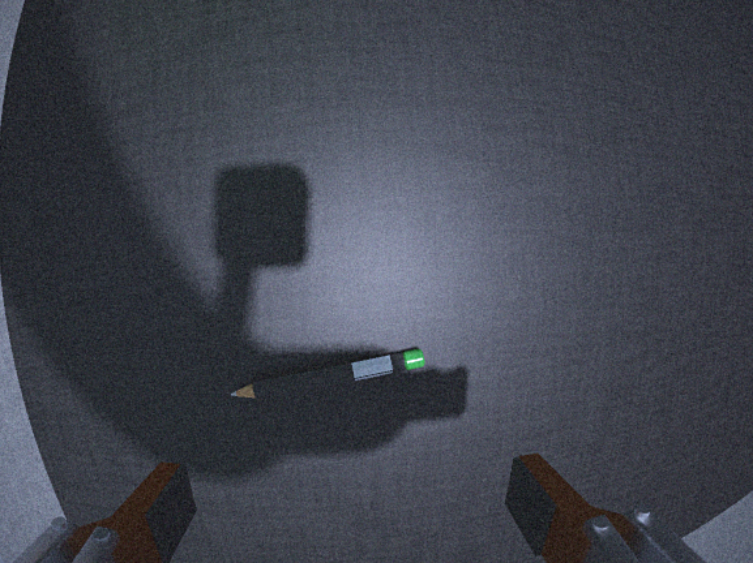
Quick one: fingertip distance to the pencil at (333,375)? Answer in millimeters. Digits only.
84
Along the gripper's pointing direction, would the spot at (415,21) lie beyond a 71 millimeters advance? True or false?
True.
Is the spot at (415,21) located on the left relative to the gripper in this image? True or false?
False.
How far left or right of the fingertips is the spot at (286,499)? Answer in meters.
left by 0.037
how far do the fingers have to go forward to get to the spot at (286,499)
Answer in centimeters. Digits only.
8.9
